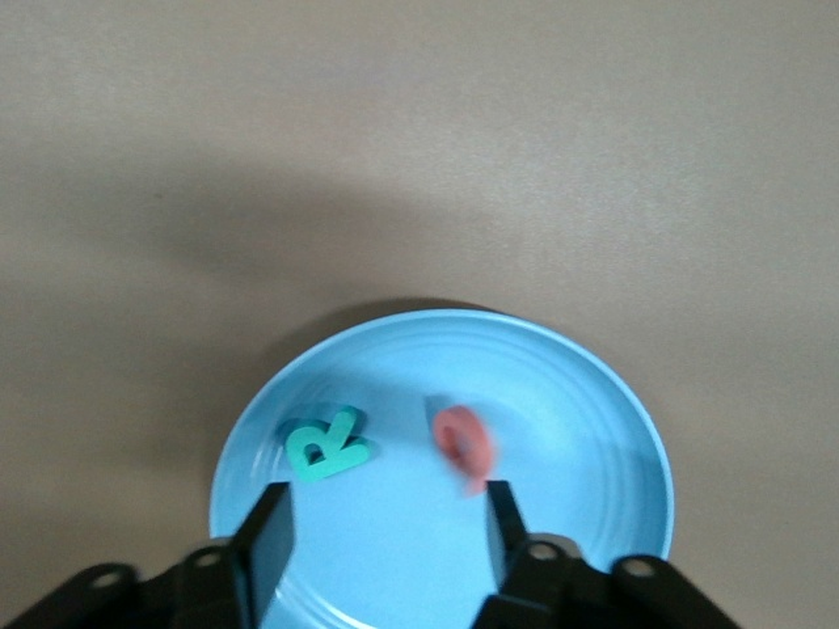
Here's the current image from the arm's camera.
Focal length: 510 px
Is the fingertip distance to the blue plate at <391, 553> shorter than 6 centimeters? No
